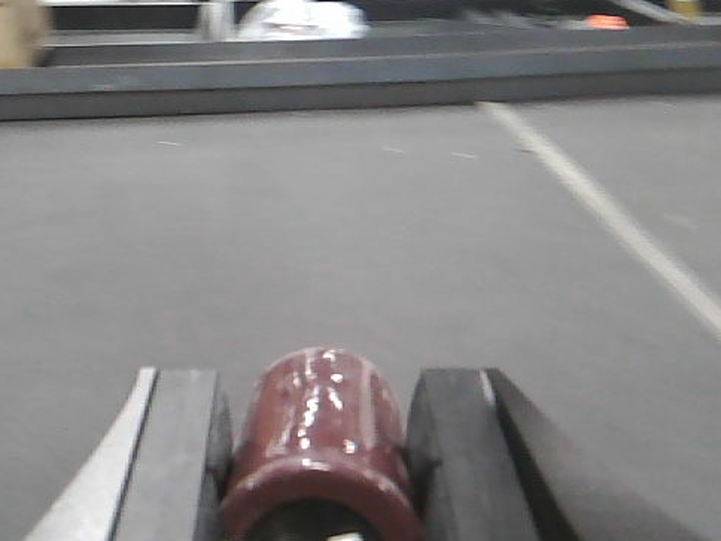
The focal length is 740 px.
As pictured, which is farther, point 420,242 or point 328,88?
point 328,88

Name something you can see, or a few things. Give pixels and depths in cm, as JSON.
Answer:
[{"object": "dark red cylindrical capacitor", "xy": [321, 461], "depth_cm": 9.6}]

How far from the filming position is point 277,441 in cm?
10.0

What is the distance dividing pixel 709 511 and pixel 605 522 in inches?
19.72

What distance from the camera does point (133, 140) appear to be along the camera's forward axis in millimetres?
968

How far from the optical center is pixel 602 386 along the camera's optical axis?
61.2cm

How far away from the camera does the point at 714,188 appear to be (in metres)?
0.902

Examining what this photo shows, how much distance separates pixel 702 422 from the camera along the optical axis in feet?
1.840

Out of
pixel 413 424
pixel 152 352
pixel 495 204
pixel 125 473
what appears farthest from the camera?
pixel 495 204

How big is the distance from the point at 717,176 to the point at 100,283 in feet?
2.392

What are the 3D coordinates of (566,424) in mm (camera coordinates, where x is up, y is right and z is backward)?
(-121, 163, -611)

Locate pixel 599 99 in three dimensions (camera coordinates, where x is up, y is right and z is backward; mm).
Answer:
(264, 366, -1147)

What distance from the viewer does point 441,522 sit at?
3.38 inches

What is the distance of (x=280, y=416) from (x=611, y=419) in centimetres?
53.4

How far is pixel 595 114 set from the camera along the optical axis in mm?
1065

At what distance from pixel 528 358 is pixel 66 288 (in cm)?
42.1

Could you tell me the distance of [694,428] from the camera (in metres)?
0.558

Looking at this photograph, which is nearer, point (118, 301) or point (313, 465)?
point (313, 465)
